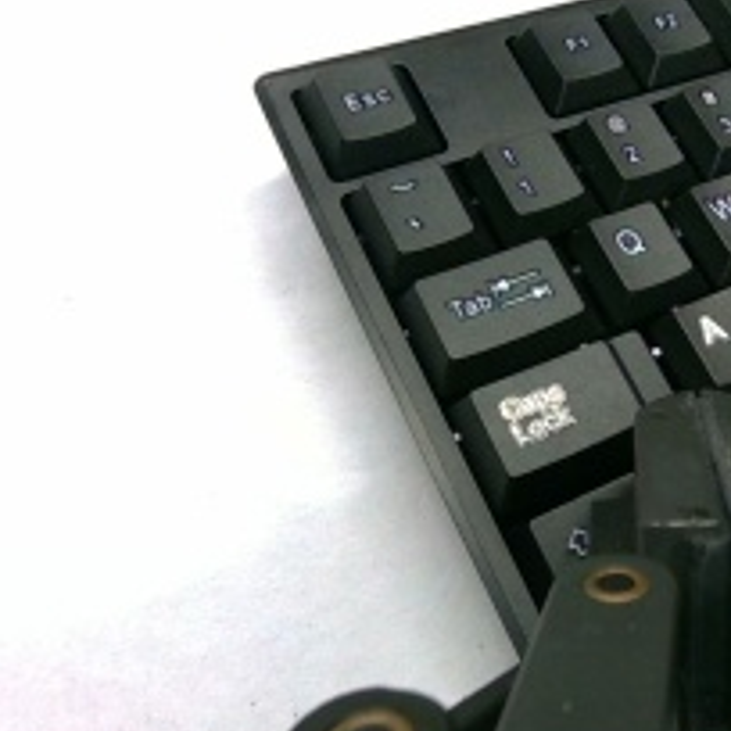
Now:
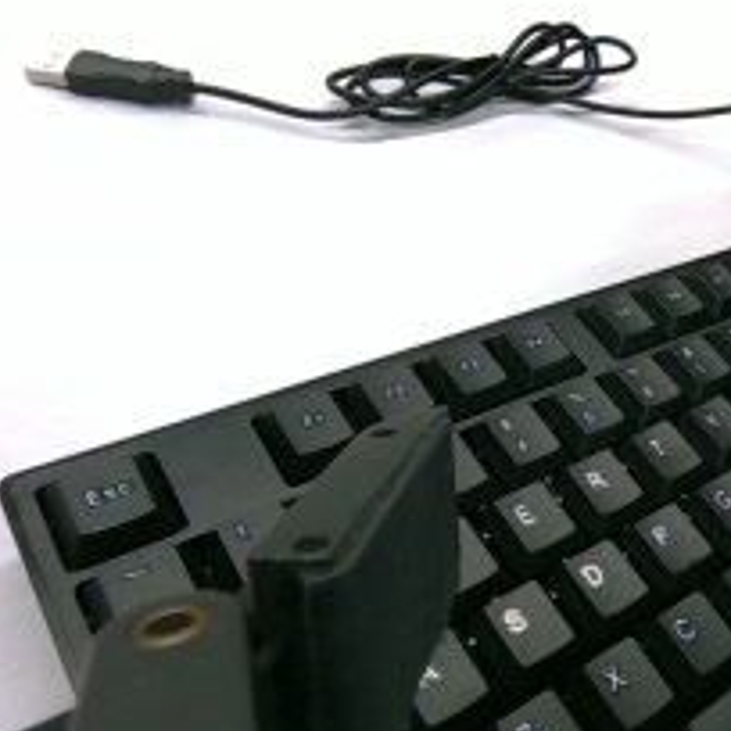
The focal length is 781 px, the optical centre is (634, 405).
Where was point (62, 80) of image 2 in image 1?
out of view
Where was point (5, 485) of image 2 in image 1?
[261, 84]
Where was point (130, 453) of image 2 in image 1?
[385, 63]
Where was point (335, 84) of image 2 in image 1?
out of view
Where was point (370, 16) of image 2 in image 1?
out of view
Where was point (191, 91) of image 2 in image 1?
out of view
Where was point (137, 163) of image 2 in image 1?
out of view
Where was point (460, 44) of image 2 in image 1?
out of view
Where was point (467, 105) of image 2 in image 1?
out of view
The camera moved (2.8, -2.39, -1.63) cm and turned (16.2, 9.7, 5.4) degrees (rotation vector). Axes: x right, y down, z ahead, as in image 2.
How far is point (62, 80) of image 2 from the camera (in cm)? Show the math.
Same point in image 1: out of view, so can't triangulate
Depth by eye ≈ 24.1 cm
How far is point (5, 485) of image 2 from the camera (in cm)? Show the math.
Same point in image 1: (261, 84)
Lens distortion: too large to triangulate
Depth by eye ≈ 13.7 cm
